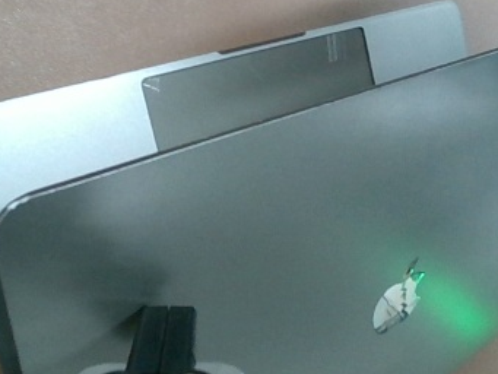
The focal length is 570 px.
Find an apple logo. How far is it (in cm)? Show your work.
Location: (400, 303)
Edge pixels: (374, 327), (424, 273)
Size in pixels = √((424 − 374)² + (327 − 273)²) = 74 px
Real size ≈ 3.6 cm
Depth = focal length × real size ÷ size in pixels = 570 × 3.6 ÷ 74 = 27.7 cm
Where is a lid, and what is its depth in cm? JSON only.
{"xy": [317, 209], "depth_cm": 20.3}
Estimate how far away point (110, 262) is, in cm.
16.1
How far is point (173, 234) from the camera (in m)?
0.17
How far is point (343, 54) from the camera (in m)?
0.30
